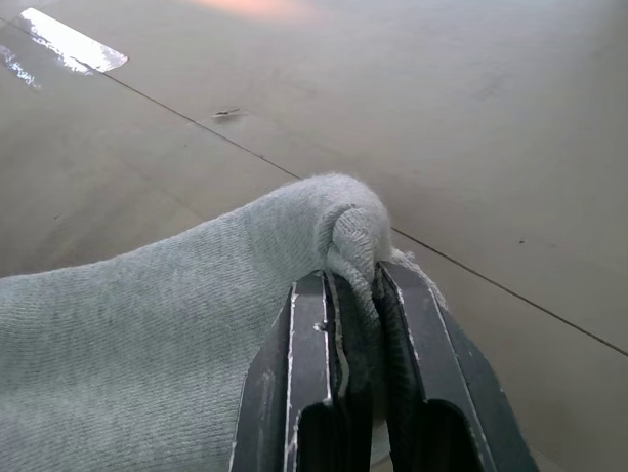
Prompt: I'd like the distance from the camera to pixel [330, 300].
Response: The camera is 0.08 meters from pixel [330, 300].

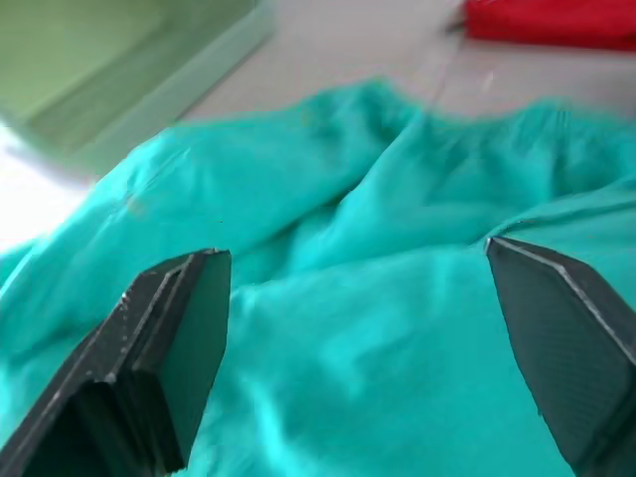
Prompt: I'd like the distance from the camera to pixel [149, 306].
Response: The camera is 0.07 meters from pixel [149, 306].

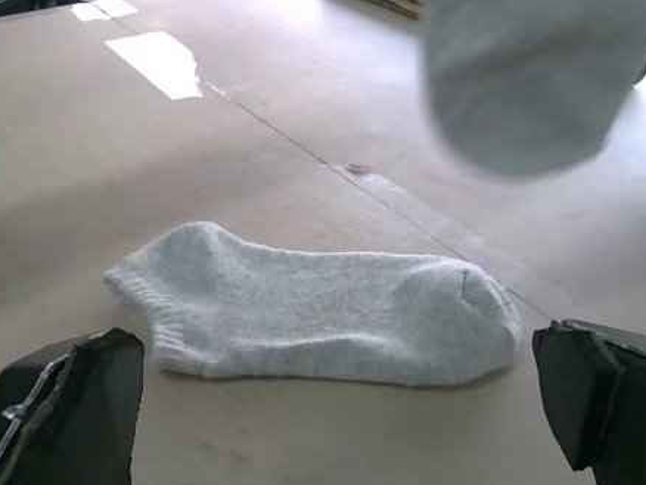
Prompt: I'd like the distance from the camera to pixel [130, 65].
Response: The camera is 0.48 meters from pixel [130, 65].

